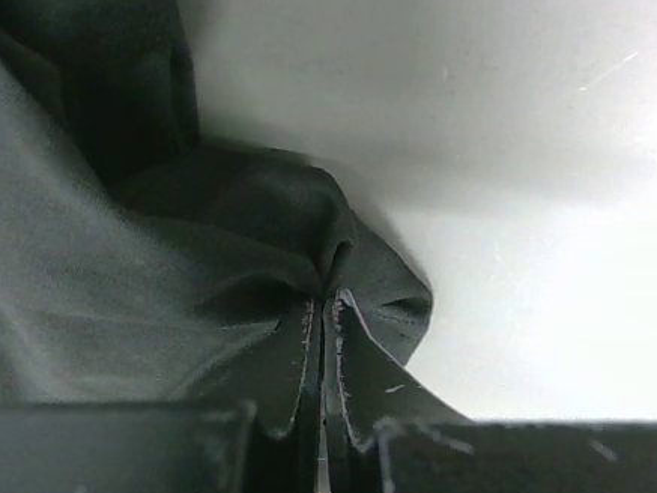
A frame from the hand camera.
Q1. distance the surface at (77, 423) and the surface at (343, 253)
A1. 12.6 cm

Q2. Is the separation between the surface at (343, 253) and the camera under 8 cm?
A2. nope

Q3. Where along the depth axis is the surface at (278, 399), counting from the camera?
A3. 8.0 cm

